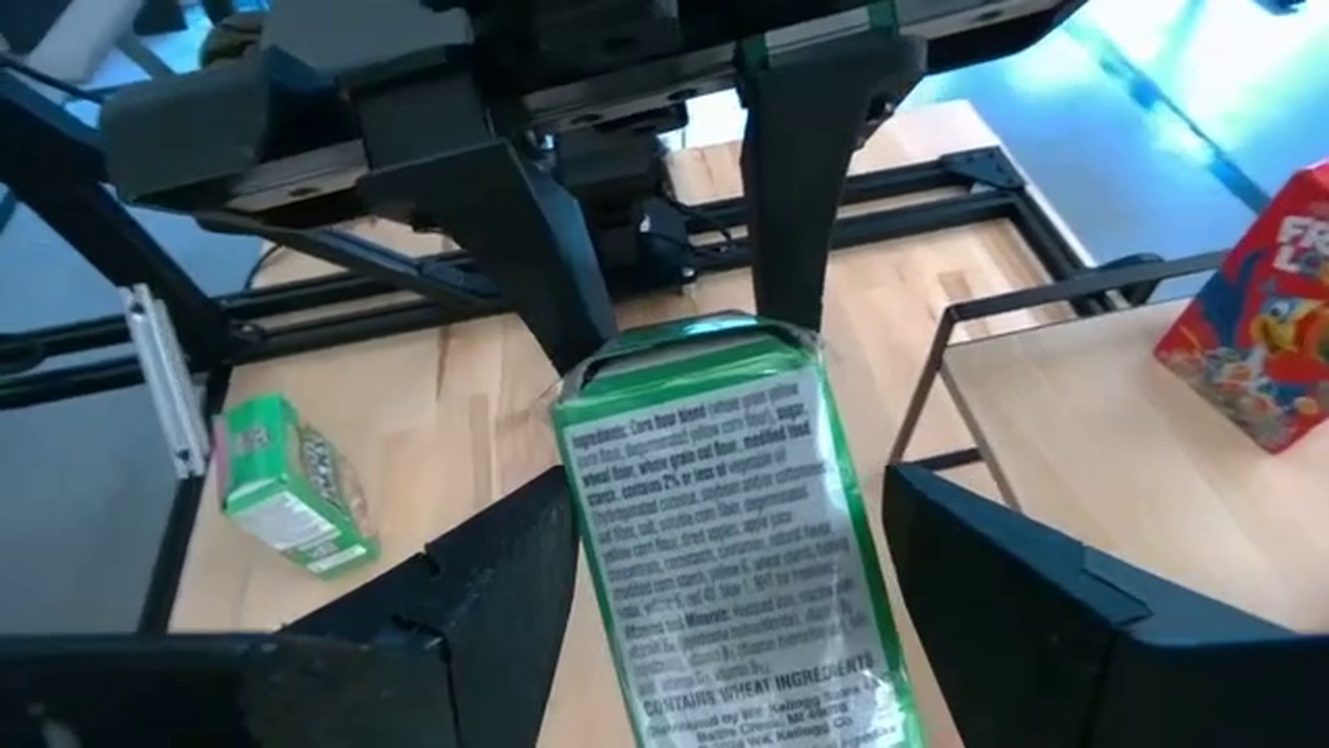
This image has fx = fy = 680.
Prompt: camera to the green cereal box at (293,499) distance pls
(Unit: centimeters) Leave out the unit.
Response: 39.3

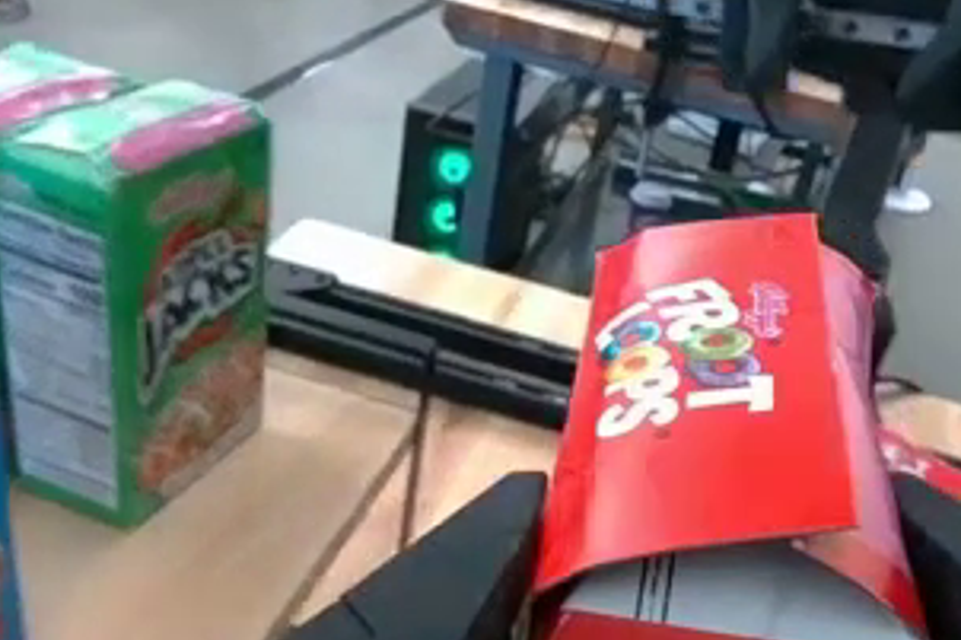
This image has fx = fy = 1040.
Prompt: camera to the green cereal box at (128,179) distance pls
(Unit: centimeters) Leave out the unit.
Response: 27.1

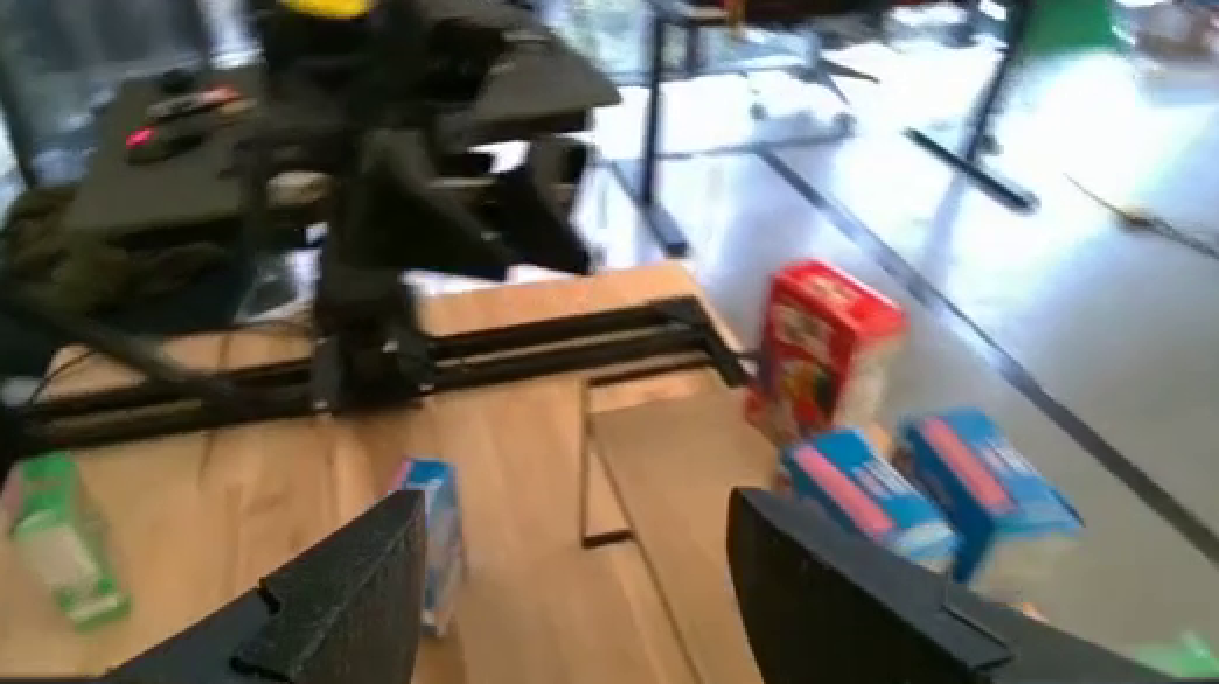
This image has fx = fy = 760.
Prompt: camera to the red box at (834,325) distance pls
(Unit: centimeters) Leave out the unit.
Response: 43.8

